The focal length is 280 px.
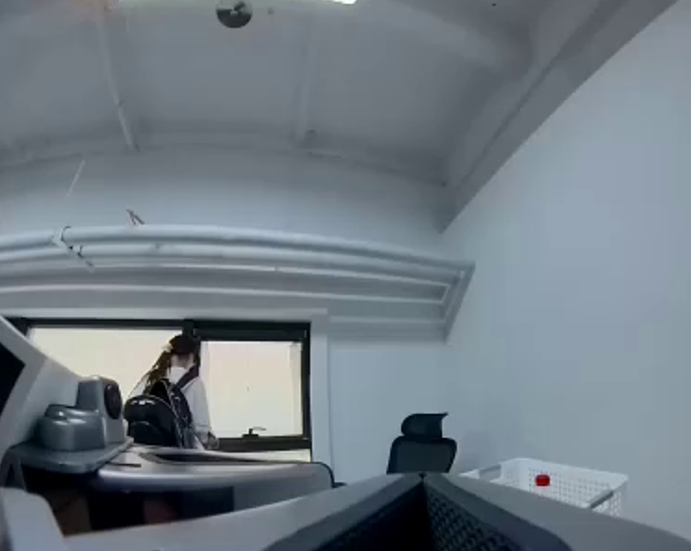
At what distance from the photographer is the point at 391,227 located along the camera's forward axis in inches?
88.48

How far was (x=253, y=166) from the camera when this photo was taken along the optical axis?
229.5 cm

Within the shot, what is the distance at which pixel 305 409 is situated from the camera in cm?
187.5

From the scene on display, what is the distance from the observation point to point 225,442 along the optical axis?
5.857 feet

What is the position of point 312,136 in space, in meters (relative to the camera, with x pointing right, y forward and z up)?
(-0.311, 2.438, 1.184)

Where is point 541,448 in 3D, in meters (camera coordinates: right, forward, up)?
(0.907, 0.956, -0.820)

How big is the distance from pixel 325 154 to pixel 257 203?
69.9 centimetres

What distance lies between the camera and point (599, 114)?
0.915 meters

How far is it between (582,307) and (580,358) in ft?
0.762

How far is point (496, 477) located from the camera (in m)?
0.581

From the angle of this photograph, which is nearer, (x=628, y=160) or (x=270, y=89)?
(x=628, y=160)

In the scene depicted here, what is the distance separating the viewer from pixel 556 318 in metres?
1.044

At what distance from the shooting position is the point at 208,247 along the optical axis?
1626 millimetres

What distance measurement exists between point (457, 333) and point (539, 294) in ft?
2.556

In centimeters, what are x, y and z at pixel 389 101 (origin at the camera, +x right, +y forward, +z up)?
(27.1, 211.3, 137.8)

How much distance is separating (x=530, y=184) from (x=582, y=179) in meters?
0.350

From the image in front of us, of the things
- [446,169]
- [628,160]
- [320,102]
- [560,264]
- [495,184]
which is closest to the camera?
[628,160]

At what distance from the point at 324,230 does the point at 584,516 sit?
2.159m

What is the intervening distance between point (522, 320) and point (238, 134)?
258.0 centimetres

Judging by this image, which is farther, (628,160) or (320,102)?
(320,102)

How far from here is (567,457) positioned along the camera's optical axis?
80.2 cm

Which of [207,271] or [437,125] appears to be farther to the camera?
[437,125]

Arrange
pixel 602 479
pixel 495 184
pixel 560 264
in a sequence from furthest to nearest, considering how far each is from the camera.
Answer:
pixel 495 184 → pixel 560 264 → pixel 602 479
